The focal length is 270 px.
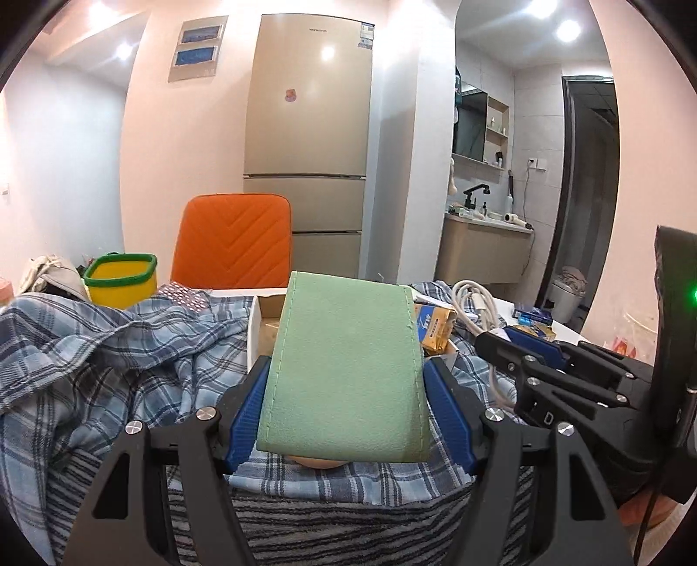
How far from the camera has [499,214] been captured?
1895 mm

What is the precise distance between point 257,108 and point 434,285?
948 millimetres

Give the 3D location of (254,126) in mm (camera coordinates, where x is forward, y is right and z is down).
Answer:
(874, -373, -656)

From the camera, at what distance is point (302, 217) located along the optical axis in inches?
42.68

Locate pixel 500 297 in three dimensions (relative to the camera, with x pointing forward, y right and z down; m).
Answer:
(2.045, 1.321, 0.060)

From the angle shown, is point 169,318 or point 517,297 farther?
point 517,297

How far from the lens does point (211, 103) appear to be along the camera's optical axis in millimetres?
1129

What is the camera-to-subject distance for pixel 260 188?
989 millimetres

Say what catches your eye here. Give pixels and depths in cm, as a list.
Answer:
- chair [233,242]: 66.0 cm
- pale green pouch [344,370]: 11.2 cm

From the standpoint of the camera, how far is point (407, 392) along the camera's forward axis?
0.109 metres

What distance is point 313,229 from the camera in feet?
3.672

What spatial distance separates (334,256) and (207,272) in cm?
62.5

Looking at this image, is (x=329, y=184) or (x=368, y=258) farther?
(x=368, y=258)

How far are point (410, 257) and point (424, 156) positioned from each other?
54.1cm

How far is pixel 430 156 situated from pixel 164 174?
59.81 inches

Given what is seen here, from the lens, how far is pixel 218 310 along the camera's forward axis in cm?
41.0

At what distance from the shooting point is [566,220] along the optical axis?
1.486 meters

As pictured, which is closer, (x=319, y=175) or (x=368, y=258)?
(x=319, y=175)
